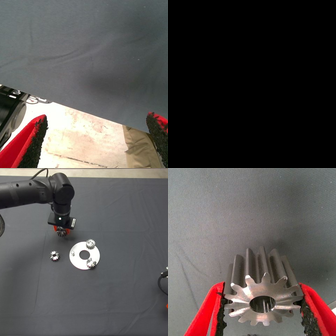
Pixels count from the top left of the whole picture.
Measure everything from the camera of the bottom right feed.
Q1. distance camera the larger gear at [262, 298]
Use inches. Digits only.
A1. 3.5

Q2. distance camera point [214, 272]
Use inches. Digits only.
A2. 5.7

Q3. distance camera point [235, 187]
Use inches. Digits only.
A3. 4.5

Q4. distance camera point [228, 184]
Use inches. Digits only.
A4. 4.5

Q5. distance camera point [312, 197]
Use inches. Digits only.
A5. 4.4

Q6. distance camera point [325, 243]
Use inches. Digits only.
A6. 4.8

